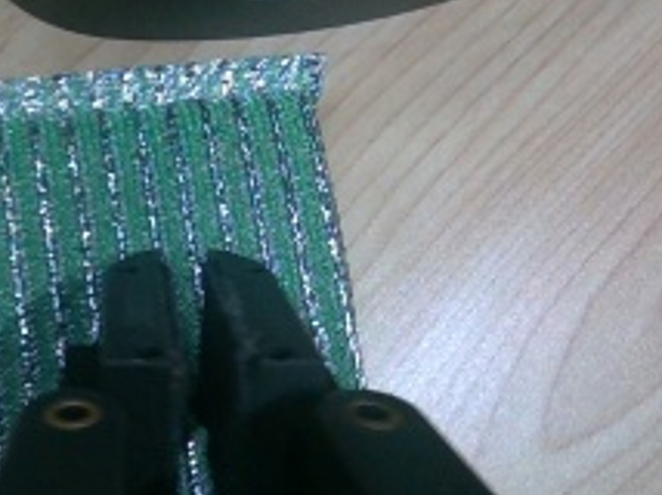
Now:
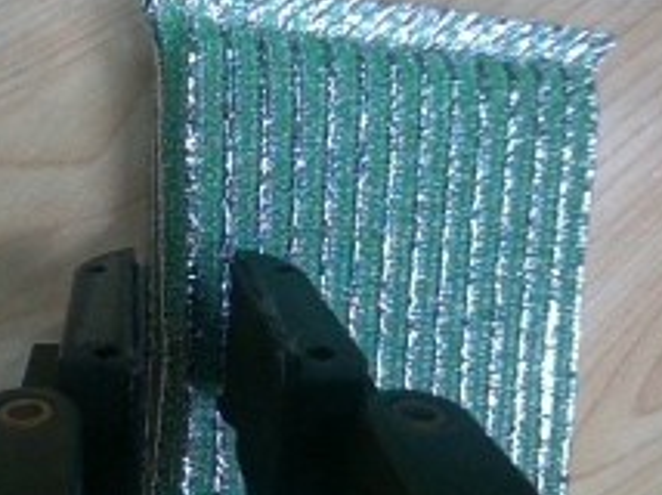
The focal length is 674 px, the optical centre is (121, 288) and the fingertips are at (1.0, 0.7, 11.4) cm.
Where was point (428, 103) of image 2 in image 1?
[144, 156]
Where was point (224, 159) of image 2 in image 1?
out of view
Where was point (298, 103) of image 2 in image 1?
[9, 184]
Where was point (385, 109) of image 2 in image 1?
[101, 169]
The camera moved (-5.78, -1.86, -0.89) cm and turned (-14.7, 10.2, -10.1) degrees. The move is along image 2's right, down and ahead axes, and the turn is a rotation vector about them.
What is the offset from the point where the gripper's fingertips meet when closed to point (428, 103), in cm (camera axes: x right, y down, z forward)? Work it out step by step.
In image 1: (144, 156)
Lens distortion: small
Without the rotation = (144, 156) rotated by (14.7, -10.2, 10.1) degrees = (61, -43)
Parallax in x = 61 - 428 = -367 px
Pixels from centre = 61 - 121 = -60 px
Depth = (focal length × move right - pixels from centre × move ahead) / parallax = (674 × (-5.78) - (-60) × (-0.89)) / (-367) = (-3895.72 - 53.4) / (-367) = -3949.12 / (-367) = 10.8 cm
Right of the camera = (x - centre x) × depth / focal length = (428 - 121) × 10.8 / 674 = 4.9 cm
Down from the camera = (y - centre y) × depth / focal length = (103 - 288) × 10.8 / 674 = -3.0 cm
Offset = (right, down, depth) - fingertips = (4.9, -3.0, 10.8) - (1.0, 0.7, 11.4) = (3.9, -3.7, -0.6) cm
Is that point where the fingertips would close? no
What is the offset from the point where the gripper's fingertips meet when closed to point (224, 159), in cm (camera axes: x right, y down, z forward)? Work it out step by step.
In image 1: out of view, so can't triangulate
Depth by eye ≈ 10.1 cm
Right of the camera = (x - centre x) × depth / focal length = (224 - 121) × 10.1 / 674 = 1.5 cm
Down from the camera = (y - centre y) × depth / focal length = (159 - 288) × 10.1 / 674 = -1.9 cm
Offset = (right, down, depth) - fingertips = (1.5, -1.9, 10.1) - (1.0, 0.7, 11.4) = (0.5, -2.6, -1.3) cm
Is that point where the fingertips would close? no
